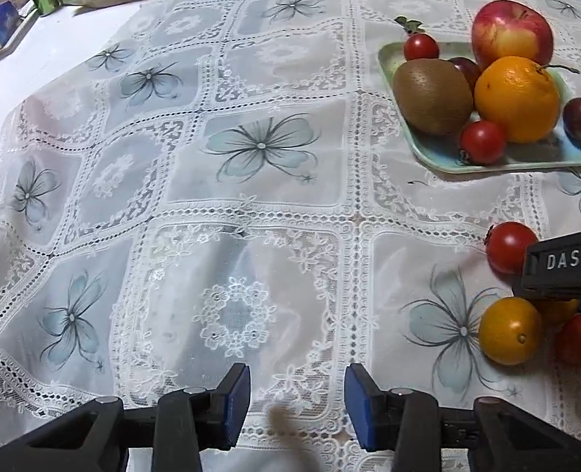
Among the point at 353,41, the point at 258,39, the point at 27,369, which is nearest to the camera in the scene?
the point at 27,369

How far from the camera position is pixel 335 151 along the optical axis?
10.62 inches

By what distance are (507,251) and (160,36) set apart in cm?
44.1

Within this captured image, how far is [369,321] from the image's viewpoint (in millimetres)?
204

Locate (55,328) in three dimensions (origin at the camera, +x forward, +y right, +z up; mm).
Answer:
(253, -173, -64)

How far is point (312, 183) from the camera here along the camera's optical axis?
0.26 m

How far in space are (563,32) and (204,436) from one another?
56.1cm

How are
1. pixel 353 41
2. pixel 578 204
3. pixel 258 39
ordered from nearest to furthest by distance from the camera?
pixel 578 204 → pixel 353 41 → pixel 258 39

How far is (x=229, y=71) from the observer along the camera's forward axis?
1.112 feet

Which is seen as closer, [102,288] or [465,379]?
[465,379]

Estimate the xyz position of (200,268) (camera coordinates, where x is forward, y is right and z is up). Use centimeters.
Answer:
(22.7, -5.2, -1.8)

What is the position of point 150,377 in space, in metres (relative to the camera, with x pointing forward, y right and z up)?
(0.199, -0.077, -0.075)

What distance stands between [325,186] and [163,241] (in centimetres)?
10.6

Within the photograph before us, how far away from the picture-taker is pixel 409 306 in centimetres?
20.7

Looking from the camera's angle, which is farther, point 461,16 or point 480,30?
point 461,16

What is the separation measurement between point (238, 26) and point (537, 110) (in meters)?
0.32

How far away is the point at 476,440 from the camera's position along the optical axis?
8.0 cm

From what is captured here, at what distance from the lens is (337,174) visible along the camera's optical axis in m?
0.26

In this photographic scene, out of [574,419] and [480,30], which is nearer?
[574,419]

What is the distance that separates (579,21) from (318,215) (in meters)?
0.53

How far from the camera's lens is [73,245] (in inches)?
11.77

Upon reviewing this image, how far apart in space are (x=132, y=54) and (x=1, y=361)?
404 millimetres

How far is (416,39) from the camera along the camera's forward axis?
304 millimetres
